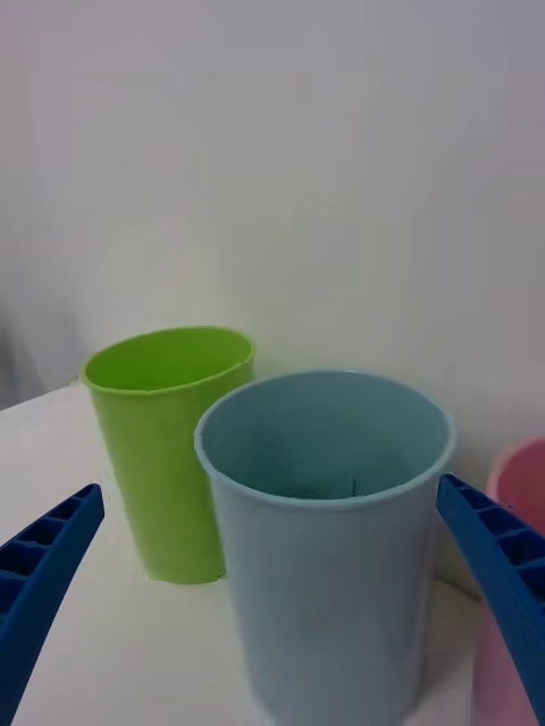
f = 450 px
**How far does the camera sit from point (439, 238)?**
Approximately 0.318 m.

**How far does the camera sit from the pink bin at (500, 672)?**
Approximately 0.211 m.

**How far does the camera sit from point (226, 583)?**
Approximately 0.447 m.

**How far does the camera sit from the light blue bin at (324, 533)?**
Approximately 0.229 m.

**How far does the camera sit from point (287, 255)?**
Approximately 0.430 m.

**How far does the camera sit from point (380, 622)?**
Approximately 0.266 m.

